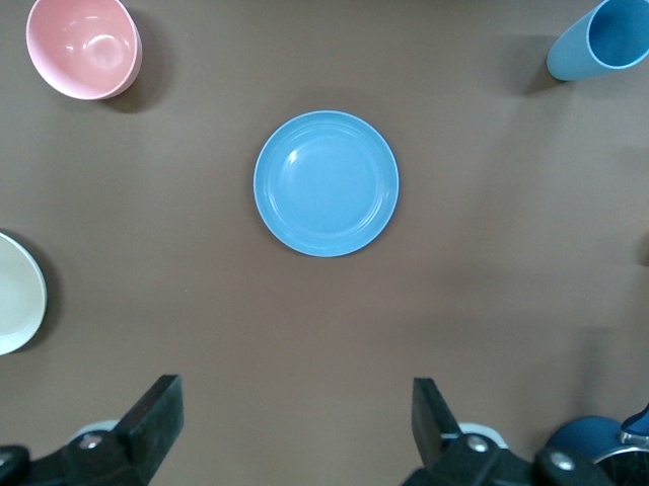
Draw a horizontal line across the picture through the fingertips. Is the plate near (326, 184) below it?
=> No.
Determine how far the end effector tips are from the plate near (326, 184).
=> ~417 millimetres.
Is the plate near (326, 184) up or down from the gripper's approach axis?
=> Up.
